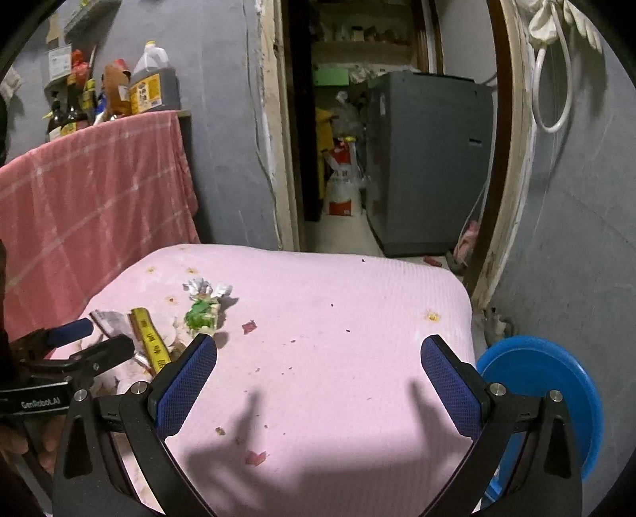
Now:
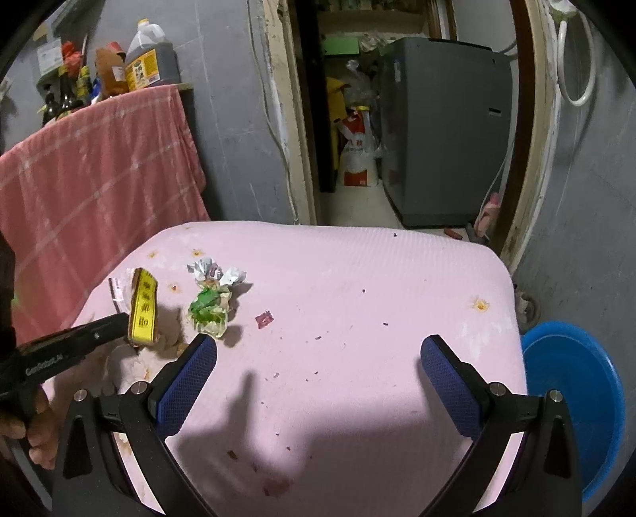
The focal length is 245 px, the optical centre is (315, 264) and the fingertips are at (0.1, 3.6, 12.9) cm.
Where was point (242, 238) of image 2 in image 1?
[230, 259]
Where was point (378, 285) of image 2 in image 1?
[345, 300]
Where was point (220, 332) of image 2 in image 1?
[211, 334]
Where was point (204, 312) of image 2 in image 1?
[197, 318]
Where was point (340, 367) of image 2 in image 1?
[311, 363]
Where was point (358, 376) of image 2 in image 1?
[325, 370]
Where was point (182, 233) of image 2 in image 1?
[177, 252]
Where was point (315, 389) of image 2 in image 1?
[291, 381]
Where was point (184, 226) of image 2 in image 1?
[178, 247]
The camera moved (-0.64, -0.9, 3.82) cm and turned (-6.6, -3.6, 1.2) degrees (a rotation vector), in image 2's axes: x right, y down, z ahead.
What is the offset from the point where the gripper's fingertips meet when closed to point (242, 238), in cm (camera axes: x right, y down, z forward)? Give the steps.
Match in image 1: (230, 259)
Lens distortion: small
Corrected for the turn = (230, 259) rotated by (6.6, 3.6, -1.2) degrees = (246, 233)
Shift in y = 233 - 238 = -5 px, too small to triangulate
Depth ~ 26.0 cm
Right of the camera ~ -8.1 cm
Down from the camera ~ -2.9 cm
From the fingertips = (right, down, depth) - fingertips = (-8.1, -2.9, 26.0) - (0.1, 3.6, 12.9) = (-8.2, -6.5, 13.1) cm
Between the fingers? no
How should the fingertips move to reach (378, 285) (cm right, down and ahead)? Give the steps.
Match in image 1: (345, 300)
Lens distortion: too large to triangulate
Depth ~ 17.8 cm
Right of the camera = (x - centre x) * depth / focal length = (378 - 315) * 17.8 / 245 = 4.6 cm
Down from the camera = (y - centre y) * depth / focal length = (285 - 264) * 17.8 / 245 = 1.5 cm
From the fingertips = (right, down, depth) - fingertips = (4.6, 1.5, 17.8) - (0.1, 3.6, 12.9) = (4.5, -2.1, 4.9) cm
Between the fingers? no
